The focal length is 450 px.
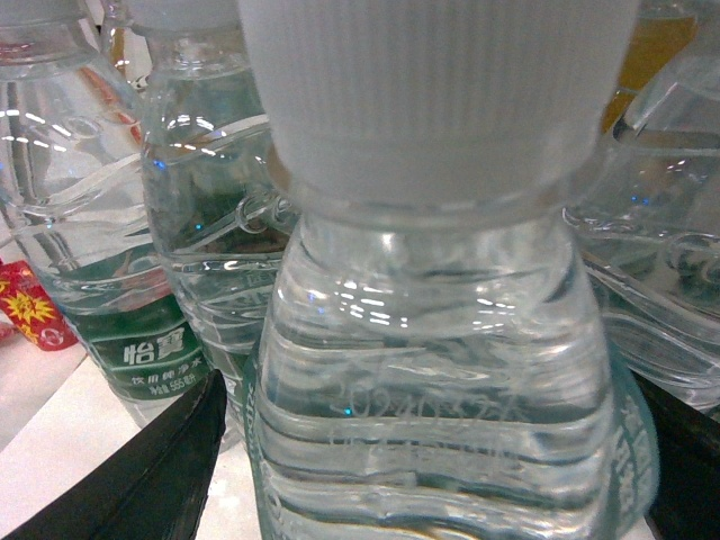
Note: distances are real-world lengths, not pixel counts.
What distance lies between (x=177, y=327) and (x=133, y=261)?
34mm

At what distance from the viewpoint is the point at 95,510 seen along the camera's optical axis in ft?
0.203

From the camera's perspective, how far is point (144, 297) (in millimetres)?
165

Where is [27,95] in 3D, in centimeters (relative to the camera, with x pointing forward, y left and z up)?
(11.7, 8.9, 4.9)

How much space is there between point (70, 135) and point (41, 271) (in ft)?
0.198

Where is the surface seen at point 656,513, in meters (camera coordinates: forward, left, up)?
(0.082, -0.053, -0.043)

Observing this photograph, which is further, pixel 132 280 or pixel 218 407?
pixel 132 280

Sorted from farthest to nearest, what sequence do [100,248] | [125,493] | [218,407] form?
[100,248], [218,407], [125,493]

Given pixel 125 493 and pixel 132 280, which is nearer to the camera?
pixel 125 493

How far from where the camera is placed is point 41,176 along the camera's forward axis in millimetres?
125

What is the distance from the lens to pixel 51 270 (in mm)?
157

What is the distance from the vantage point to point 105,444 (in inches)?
10.36

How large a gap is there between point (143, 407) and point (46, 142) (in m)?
0.126

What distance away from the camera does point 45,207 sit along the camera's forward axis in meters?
0.135

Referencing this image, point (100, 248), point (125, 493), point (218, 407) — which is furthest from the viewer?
point (100, 248)

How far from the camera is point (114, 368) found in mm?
184

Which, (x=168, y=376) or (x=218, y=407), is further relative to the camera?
(x=168, y=376)

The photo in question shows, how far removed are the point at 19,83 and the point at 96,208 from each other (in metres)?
0.039

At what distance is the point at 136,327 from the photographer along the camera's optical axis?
0.559 feet

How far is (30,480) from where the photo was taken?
0.820ft

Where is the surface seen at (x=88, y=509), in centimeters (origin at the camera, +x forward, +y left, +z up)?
(6.2, 3.9, -3.1)

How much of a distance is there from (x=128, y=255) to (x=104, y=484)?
10.6 cm
